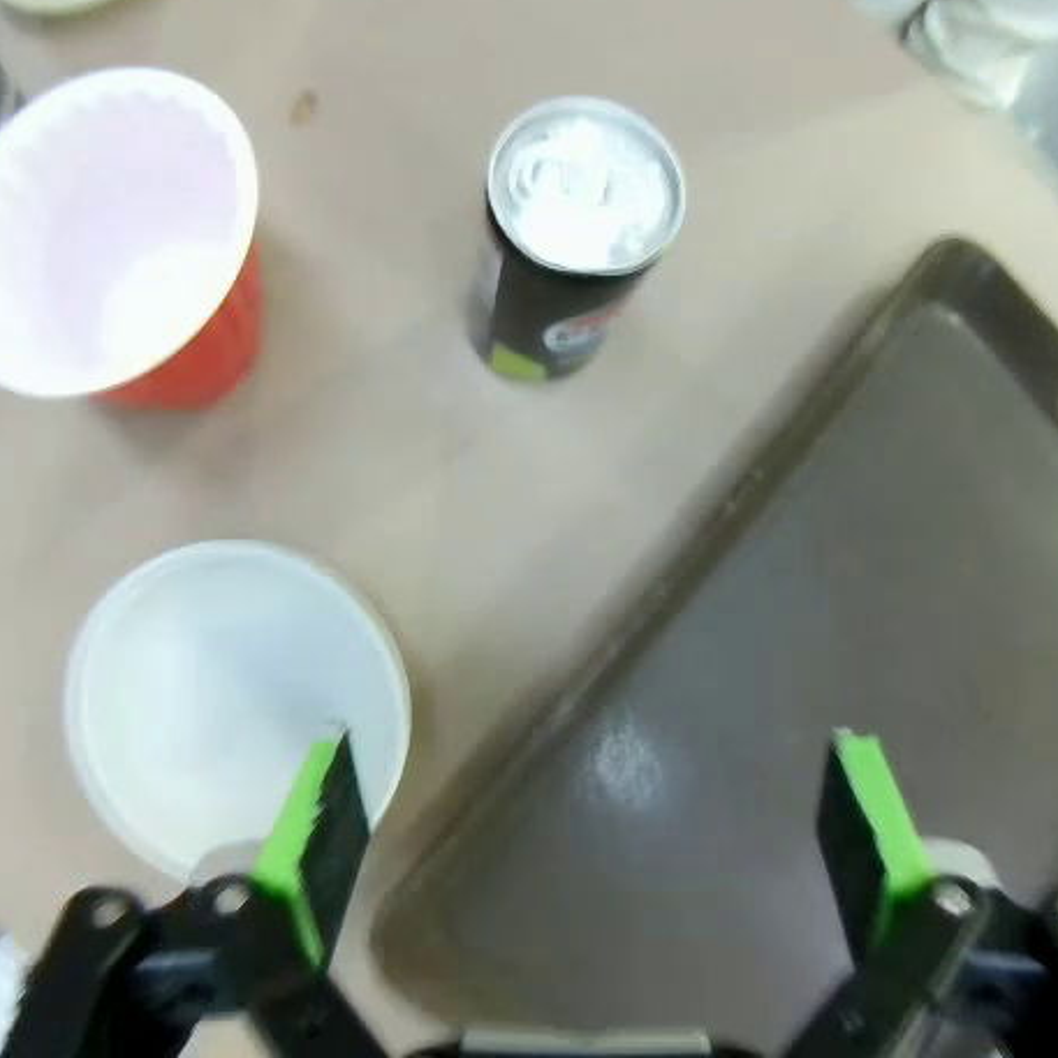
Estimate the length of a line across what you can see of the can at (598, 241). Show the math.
Physical size ≈ 4.6 cm
Opposite edges: (488, 232), (666, 248)
Size in the image = √((666 - 488)² + (248 - 232)²) = 179 px
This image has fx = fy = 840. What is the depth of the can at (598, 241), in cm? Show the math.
Depth = focal length · physical size / size in the image = 840 · 4.6 / 179 = 21.6 cm
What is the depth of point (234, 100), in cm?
30.5
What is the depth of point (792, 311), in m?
0.34
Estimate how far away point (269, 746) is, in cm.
29.1
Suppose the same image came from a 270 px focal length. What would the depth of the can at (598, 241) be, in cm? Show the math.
Depth = focal length · physical size / size in the image = 270 · 4.6 / 179 = 6.9 cm
